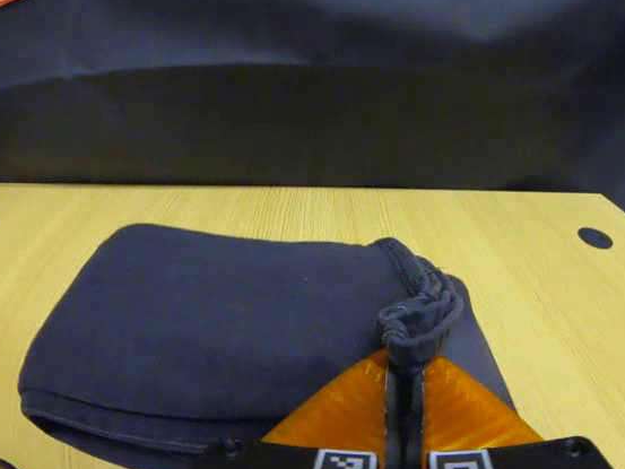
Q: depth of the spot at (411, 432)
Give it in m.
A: 0.088
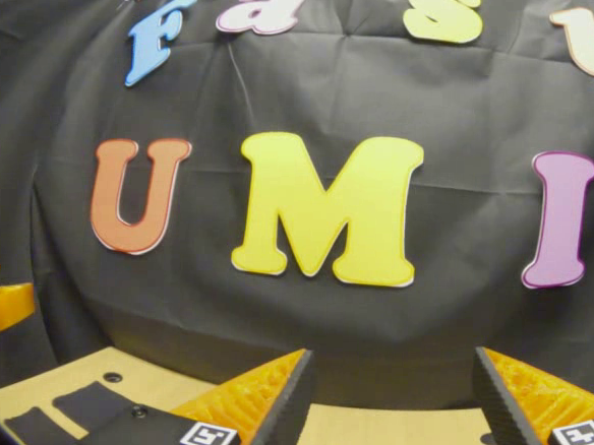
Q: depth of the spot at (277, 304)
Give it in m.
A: 0.610
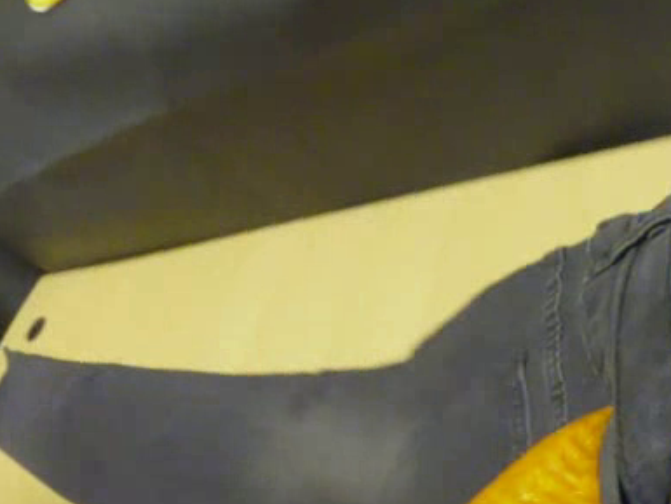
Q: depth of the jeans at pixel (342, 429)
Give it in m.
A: 0.329
